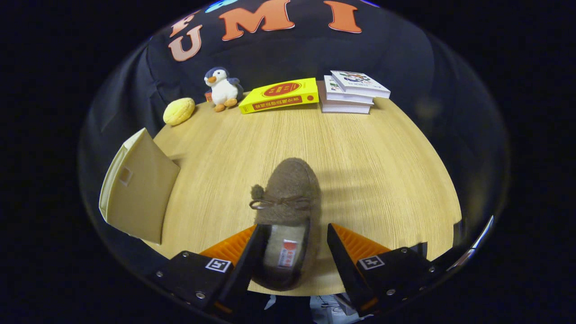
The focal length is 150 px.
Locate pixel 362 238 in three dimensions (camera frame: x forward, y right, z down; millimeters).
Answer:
(105, 61, 71)

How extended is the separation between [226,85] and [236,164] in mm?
420

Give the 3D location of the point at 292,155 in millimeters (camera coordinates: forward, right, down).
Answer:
(321, -1, -30)

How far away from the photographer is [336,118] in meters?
0.397

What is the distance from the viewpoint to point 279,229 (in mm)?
143

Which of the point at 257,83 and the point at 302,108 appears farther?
the point at 257,83

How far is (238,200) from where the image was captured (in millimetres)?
268

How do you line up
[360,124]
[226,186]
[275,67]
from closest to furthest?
[226,186] < [360,124] < [275,67]

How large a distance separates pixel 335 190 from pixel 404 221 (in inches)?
5.96

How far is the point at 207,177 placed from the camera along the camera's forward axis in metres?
0.313

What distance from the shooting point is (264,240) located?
5.29 inches

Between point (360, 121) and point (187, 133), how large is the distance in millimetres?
624

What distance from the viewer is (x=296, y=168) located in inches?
8.58

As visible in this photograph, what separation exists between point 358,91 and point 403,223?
1.382ft

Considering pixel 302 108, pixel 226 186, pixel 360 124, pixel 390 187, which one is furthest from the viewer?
pixel 302 108

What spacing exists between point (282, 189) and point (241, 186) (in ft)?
0.436

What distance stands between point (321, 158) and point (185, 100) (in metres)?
0.703

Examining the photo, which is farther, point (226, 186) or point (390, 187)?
point (226, 186)

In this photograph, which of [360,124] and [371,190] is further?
[360,124]

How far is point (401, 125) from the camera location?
0.355m

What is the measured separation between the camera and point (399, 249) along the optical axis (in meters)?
0.065

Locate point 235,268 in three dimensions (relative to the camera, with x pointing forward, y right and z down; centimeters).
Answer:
(6.7, -3.6, 7.3)

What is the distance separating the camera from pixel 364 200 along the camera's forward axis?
0.760 ft
